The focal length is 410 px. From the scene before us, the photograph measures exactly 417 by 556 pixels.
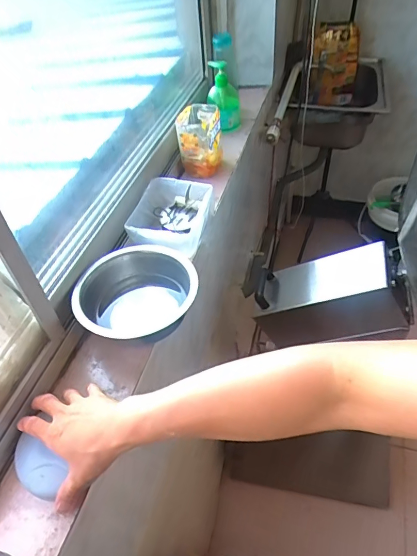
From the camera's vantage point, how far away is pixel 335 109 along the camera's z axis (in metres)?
1.287

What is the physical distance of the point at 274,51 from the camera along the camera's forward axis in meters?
1.370

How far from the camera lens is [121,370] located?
2.018ft

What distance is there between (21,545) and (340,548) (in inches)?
42.60

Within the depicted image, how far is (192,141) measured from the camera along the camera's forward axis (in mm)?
882

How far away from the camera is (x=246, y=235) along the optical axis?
1.282 metres

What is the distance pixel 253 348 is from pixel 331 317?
1.056 ft

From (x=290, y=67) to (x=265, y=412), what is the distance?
4.566 feet

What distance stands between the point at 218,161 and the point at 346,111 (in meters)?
0.594

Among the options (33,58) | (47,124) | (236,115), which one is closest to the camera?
(236,115)

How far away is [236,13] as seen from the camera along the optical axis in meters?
1.232

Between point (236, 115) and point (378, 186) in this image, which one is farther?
point (378, 186)

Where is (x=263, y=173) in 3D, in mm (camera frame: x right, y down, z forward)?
(168, -317, 1246)

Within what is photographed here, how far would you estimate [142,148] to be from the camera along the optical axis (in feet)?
2.798

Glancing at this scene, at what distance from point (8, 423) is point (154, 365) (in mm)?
216

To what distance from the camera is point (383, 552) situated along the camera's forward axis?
1.195m

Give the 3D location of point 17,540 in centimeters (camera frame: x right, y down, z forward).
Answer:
(-21.6, 29.7, 46.7)

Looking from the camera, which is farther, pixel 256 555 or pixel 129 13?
pixel 129 13

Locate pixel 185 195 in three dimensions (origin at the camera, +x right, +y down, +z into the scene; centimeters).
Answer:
(-4.7, -16.5, 82.9)

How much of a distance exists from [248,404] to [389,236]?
156.3cm

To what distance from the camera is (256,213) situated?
4.259ft

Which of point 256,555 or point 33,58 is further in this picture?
point 33,58

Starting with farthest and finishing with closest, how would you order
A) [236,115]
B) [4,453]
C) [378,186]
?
[378,186] → [236,115] → [4,453]
